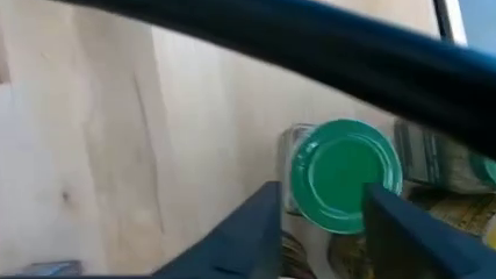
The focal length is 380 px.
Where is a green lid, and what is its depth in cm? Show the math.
Position in the image: (343, 171)
Edges: (340, 119), (340, 234)
Size in pixels = 234 - 119 = 115 px
Real size ≈ 4.5 cm
Depth = focal length × real size / size in pixels = 380 × 4.5 / 115 = 14.9 cm
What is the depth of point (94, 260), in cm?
28.1
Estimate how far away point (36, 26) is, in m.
0.284
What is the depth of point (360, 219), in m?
0.145
